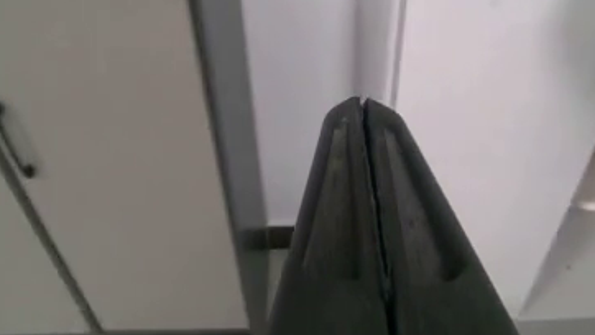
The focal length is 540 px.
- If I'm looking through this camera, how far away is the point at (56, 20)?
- 48.3 cm
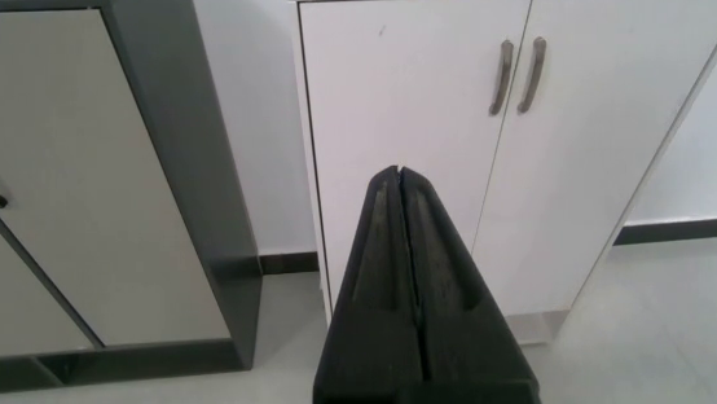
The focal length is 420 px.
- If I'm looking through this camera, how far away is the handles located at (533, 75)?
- 48.5 cm
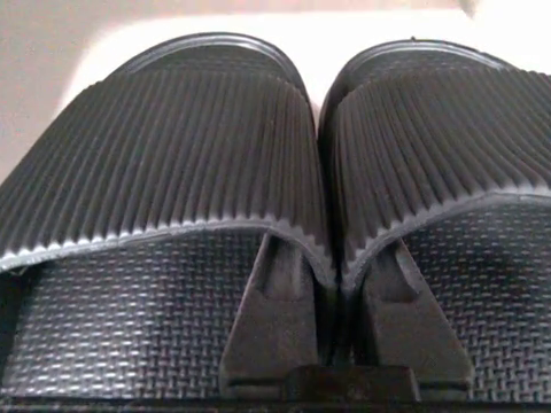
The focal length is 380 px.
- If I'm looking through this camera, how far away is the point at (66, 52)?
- 26.9 cm
